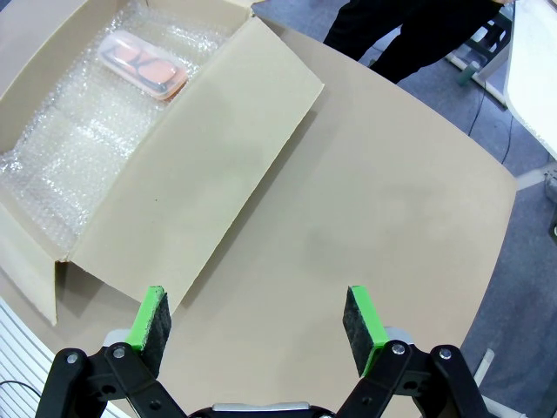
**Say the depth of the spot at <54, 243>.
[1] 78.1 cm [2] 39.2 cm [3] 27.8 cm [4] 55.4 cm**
[3]

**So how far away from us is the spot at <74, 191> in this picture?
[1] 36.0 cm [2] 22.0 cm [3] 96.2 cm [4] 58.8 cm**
[1]

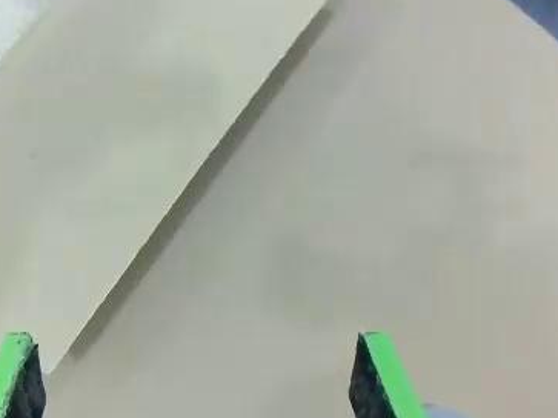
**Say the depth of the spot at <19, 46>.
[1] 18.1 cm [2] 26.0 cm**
[2]

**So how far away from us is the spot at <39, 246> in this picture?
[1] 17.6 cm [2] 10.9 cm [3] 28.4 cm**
[3]

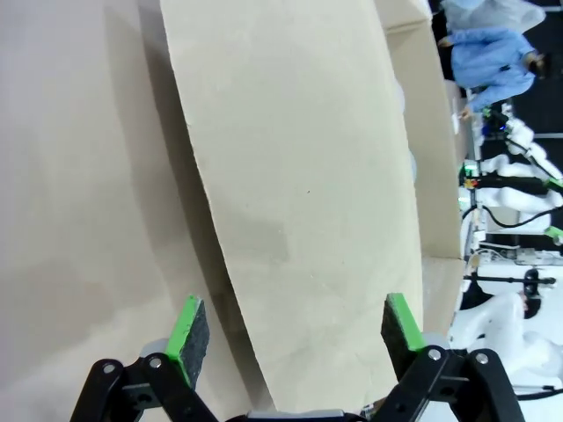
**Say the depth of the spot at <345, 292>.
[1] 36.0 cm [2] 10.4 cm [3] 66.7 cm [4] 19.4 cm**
[4]

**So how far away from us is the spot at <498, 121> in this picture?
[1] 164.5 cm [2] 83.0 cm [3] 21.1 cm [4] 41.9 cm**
[1]

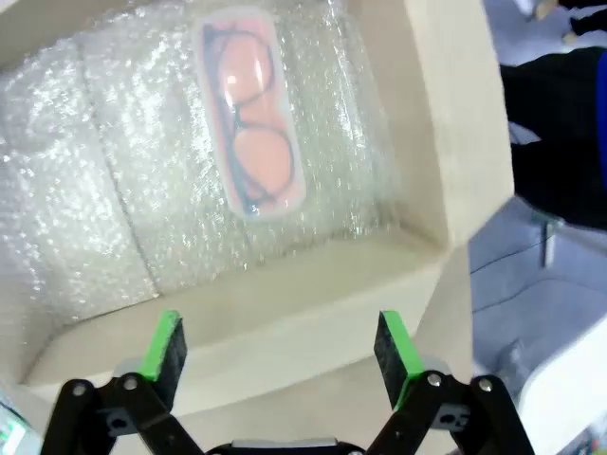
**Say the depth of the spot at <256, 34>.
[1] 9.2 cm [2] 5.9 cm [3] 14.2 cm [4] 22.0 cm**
[4]

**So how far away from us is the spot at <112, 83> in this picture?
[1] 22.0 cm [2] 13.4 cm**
[1]

